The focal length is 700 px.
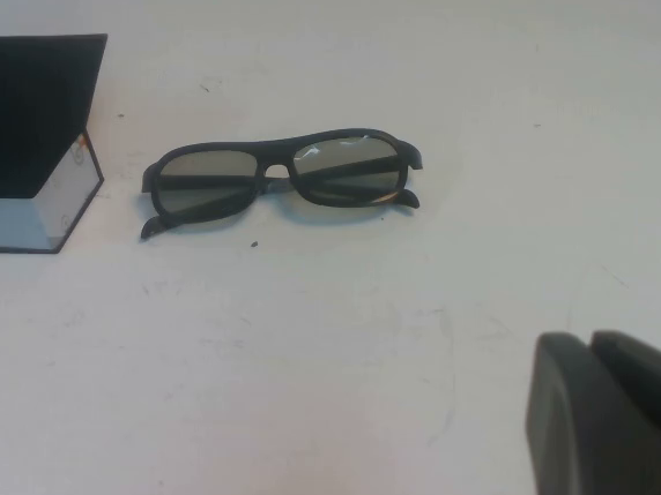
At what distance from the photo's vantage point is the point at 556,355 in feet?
0.335

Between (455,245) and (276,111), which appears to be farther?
(276,111)

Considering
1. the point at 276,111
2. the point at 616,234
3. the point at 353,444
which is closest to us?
the point at 353,444

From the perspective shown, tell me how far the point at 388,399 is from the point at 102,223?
0.654 ft

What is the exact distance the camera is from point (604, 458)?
63 millimetres

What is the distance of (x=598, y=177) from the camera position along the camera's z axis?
0.380 metres

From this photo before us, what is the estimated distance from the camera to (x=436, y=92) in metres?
0.472

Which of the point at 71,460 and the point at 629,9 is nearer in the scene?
the point at 71,460

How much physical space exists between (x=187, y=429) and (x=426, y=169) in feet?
0.667

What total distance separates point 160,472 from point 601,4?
1.572ft

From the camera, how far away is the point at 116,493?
10.34 inches

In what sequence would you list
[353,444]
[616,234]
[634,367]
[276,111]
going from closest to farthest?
[634,367] < [353,444] < [616,234] < [276,111]

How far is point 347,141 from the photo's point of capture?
1.247 feet

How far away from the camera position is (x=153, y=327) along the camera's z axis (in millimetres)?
328

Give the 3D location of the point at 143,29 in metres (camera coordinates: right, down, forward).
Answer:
(-0.157, -0.183, 0.594)

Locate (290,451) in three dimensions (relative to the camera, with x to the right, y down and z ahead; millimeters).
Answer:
(-15, 79, 270)

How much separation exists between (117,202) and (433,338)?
0.678 feet

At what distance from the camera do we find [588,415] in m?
0.078

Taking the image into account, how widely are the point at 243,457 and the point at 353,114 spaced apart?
26.0 centimetres

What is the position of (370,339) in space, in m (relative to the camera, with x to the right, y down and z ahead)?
(0.018, 0.041, 0.310)

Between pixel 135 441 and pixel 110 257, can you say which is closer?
pixel 135 441

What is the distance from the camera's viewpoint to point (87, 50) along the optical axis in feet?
1.325

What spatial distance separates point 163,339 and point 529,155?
0.748ft
